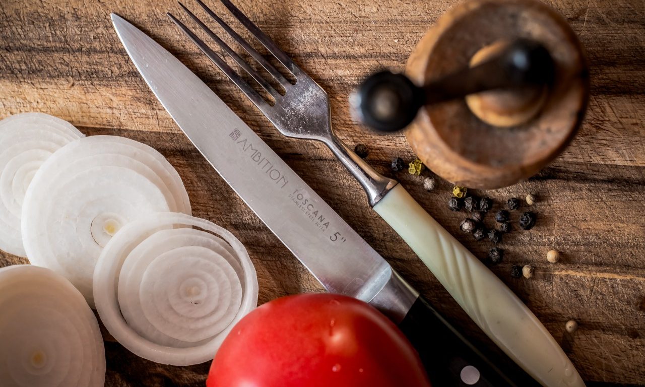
Input: Quick one: depth of the fork neck?
Output: 8.6 in
Input: Is it more than 20 in from the camera to the fork tine at (223,66)?
Output: no
Input: Depth to the stainless steel blade at (258,174), please.
Output: 8.7 in
Input: What is the distance between the fork tine at (223,66) and the point at (202,194), measured point to point?
Output: 1.8 in
Input: What's the camera's distance to the point at (202,194)?
Output: 9.2 in
Input: So how far away from us is the point at (28,223) in this picture?
Output: 8.5 in
Input: Report the depth value at the point at (123,22).
Output: 9.0 in
Input: How far does the camera sit from the point at (151,49)?
Output: 8.9 in
